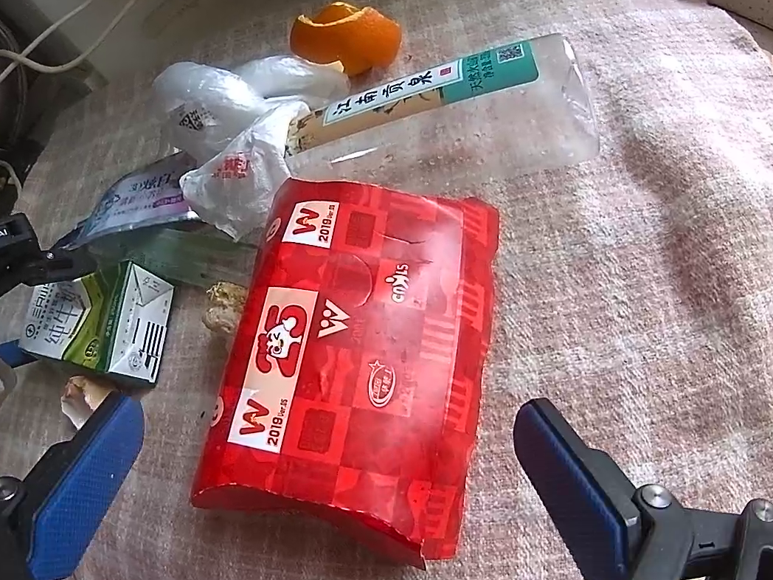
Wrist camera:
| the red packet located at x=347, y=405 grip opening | 8.8 cm |
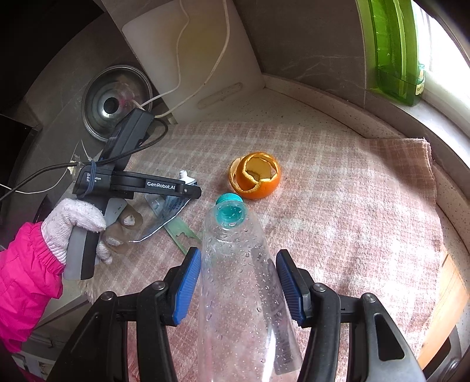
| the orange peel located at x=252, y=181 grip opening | 7.2 cm |
